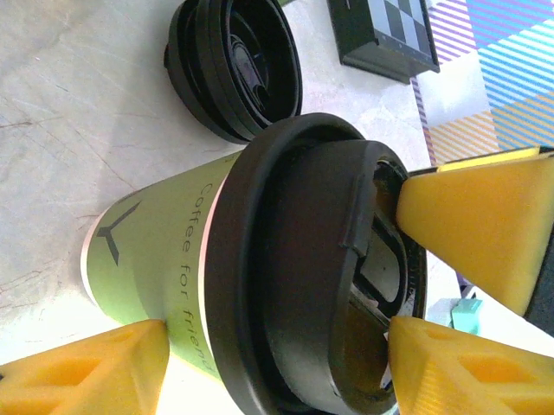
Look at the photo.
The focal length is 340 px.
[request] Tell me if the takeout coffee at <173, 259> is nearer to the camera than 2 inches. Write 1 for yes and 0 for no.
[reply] 0
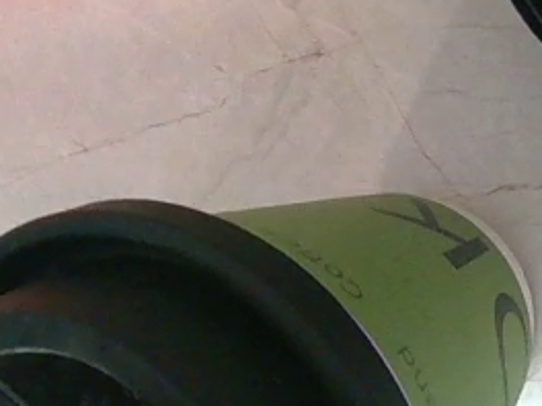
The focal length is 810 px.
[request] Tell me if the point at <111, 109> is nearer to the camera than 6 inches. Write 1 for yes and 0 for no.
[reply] 0
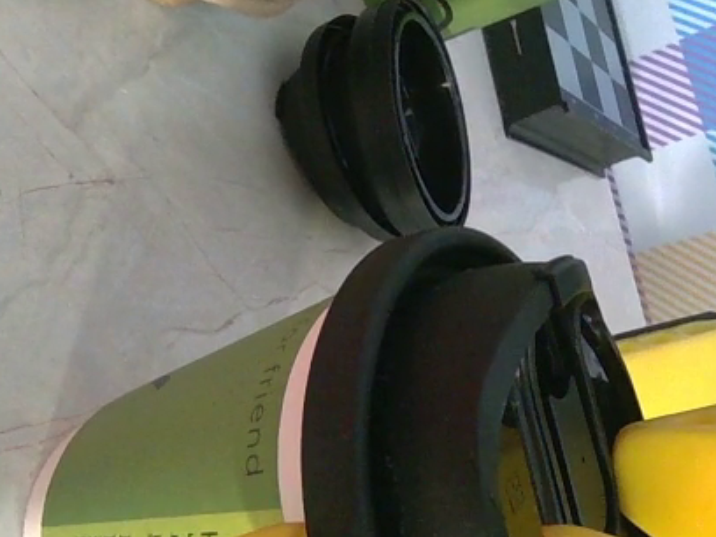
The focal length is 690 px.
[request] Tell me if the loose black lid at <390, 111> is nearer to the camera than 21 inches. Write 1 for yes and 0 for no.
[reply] 1
